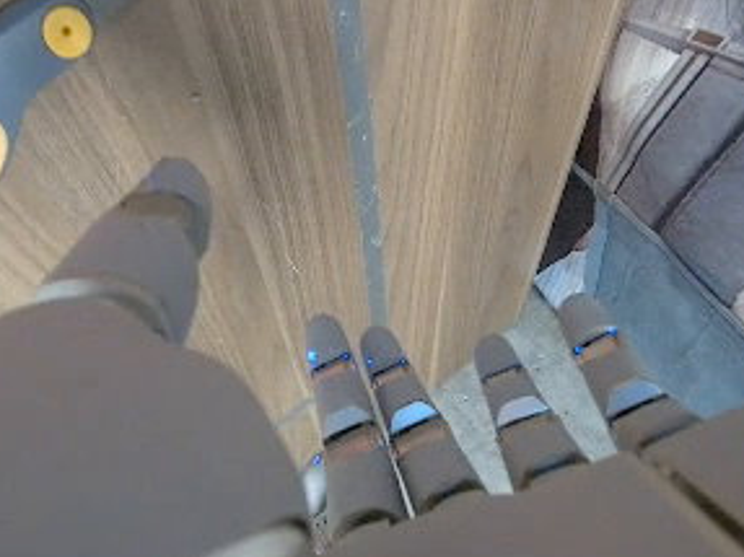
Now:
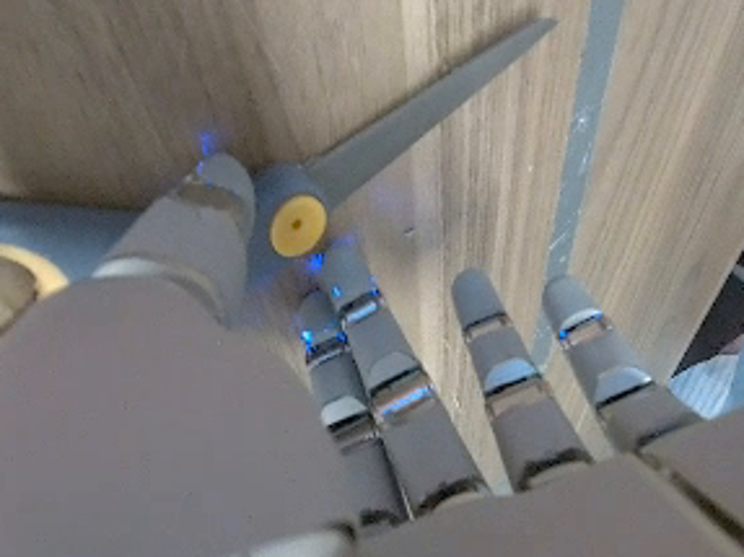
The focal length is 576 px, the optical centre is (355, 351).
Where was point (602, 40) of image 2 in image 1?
out of view
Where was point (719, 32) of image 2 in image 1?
out of view
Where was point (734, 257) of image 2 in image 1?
[568, 157]
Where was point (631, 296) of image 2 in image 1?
[456, 183]
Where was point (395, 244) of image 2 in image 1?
[183, 105]
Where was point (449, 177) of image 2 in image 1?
[221, 52]
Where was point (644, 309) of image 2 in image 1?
[476, 198]
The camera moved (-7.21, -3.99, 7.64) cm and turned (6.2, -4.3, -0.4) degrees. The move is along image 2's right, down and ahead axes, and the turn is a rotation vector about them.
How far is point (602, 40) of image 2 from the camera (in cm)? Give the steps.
Match in image 1: out of view, so can't triangulate
Depth: about 20.6 cm
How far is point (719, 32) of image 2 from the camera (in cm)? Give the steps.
Match in image 1: out of view, so can't triangulate
Depth: about 25.1 cm
